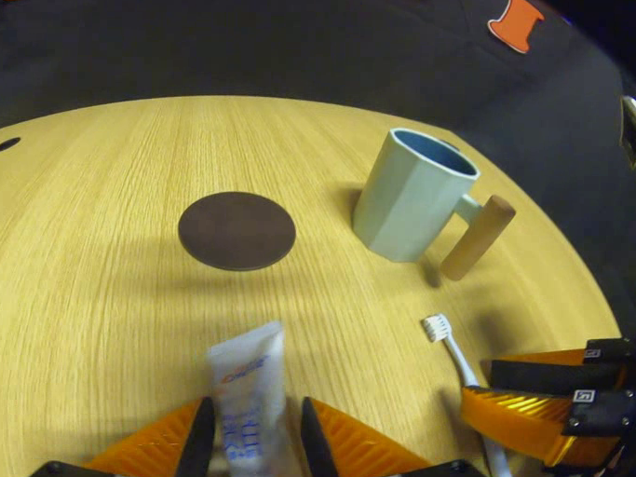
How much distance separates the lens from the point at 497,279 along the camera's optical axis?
12.36 inches

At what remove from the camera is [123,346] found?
0.143 metres

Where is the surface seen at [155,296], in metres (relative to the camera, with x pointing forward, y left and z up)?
(0.177, 0.110, -0.043)

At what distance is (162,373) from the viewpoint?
0.140 metres

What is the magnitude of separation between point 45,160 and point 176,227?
26.4 centimetres

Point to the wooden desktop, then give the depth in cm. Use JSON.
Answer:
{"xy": [33, 309], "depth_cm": 13.2}

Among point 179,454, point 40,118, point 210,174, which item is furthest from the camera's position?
point 40,118

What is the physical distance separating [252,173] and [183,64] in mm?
345

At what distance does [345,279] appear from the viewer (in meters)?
0.239

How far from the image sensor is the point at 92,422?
0.099m

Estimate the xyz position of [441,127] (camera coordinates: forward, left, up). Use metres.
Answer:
(0.741, -0.361, 0.362)

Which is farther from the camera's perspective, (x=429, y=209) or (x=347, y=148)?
(x=347, y=148)

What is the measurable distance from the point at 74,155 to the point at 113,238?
0.687 feet

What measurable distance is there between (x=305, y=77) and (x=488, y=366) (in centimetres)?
61.2

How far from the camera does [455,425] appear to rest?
0.542ft

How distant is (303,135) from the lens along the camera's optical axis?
437mm

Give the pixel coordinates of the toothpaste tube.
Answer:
(256,440)

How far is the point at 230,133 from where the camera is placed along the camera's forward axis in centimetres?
38.5

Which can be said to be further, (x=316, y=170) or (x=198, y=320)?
(x=316, y=170)
